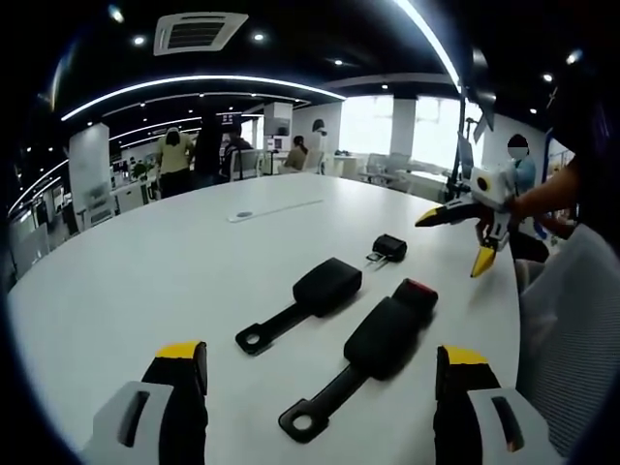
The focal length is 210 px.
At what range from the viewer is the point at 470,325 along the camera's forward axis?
19.7cm

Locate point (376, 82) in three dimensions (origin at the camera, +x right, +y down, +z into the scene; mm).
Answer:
(1349, -3949, 3595)

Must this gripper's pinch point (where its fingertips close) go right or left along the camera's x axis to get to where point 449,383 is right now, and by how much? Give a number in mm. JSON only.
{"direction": "right", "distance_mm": 50}

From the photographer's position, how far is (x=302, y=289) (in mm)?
226

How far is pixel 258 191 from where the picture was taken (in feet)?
2.379

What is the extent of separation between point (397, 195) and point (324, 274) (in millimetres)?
659

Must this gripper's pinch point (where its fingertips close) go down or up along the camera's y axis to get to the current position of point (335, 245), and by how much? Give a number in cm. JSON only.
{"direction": "up", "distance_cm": 6.2}

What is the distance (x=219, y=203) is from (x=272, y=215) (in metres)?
0.230

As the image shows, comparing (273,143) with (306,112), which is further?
(306,112)

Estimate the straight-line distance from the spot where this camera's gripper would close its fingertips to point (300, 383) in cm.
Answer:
7.0

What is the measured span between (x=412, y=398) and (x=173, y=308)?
284mm

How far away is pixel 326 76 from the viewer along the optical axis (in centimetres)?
392.4

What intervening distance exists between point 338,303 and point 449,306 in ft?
0.505

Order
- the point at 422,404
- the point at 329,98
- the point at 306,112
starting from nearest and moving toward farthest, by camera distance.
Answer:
1. the point at 422,404
2. the point at 329,98
3. the point at 306,112

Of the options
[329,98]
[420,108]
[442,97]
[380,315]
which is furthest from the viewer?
[329,98]

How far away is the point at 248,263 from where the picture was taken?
30.6cm

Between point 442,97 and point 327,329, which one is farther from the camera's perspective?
point 442,97

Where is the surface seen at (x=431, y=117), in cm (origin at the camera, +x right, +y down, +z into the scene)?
(252.2, -294.1, 344.2)

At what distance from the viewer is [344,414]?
0.123 metres

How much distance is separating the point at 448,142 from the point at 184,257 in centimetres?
489.5

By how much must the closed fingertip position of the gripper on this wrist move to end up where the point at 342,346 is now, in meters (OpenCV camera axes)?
(0.019, 0.039, 0.070)

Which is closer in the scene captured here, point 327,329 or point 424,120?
point 327,329

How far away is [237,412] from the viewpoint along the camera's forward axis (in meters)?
0.116

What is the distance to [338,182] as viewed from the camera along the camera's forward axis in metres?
0.922

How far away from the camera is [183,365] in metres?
0.067

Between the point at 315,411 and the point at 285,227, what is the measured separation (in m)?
0.362

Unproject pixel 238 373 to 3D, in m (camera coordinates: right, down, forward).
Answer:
(-0.073, 0.114, 0.150)
